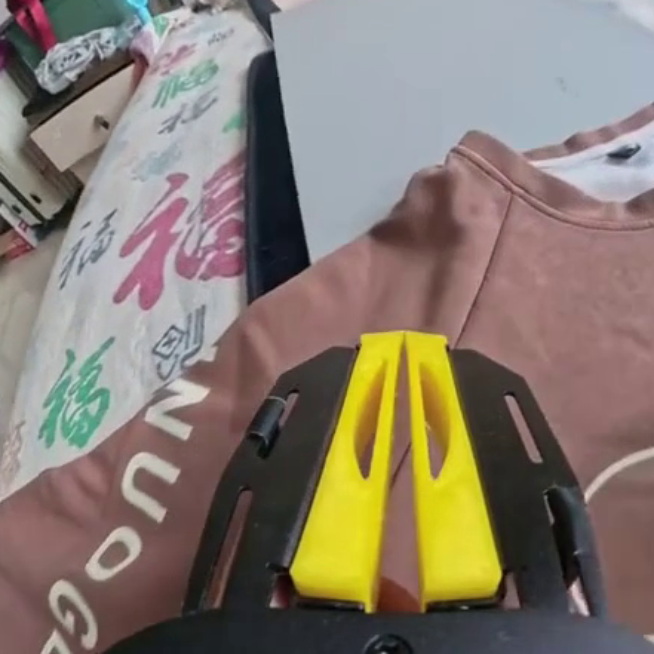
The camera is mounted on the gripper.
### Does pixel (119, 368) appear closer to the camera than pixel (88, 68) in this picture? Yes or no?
Yes

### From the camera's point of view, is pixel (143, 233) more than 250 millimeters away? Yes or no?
Yes

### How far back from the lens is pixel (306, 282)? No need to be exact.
339 millimeters

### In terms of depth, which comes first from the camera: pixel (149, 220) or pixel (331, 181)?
Pixel (331, 181)

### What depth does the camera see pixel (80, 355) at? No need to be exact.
482 millimeters

